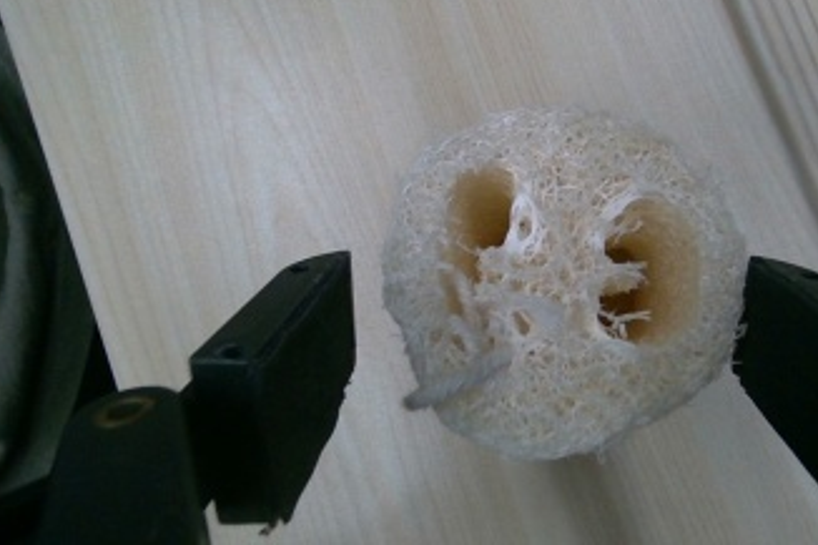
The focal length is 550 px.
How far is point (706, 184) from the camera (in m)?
0.096
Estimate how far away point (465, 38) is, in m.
0.173
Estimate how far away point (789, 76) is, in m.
0.167
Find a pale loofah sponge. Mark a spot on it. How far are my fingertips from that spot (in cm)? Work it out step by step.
Where the fingertips would meet: at (534, 275), depth ~ 11.2 cm
Pale loofah sponge: at (563, 262), depth ~ 9.3 cm
Forward = object depth - fingertip depth = 9.3 - 11.2 = -1.9 cm
Right of the fingertips ~ 0.3 cm
Down from the fingertips ~ -0.3 cm
Distance = sqrt(forward**2 + right**2 + down**2) = sqrt((-1.9)**2 + 0.3**2 + (-0.3)**2) = 1.9 cm
